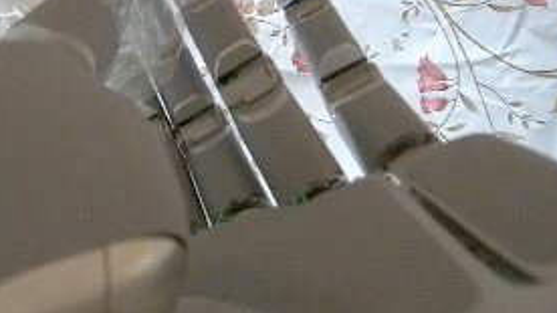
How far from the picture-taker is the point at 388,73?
518mm

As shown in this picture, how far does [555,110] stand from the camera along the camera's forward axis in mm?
465

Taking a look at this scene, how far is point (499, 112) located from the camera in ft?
1.595

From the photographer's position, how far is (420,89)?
1.674ft

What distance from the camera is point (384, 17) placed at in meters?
0.490

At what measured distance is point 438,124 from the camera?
51.8 cm

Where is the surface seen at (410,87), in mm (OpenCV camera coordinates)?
(133, -70, 514)

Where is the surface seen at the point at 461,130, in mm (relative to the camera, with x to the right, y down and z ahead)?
(178, -28, 510)

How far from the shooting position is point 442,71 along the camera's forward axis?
492 mm

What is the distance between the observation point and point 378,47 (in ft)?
1.665

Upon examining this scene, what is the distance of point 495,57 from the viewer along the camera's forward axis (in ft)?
1.533
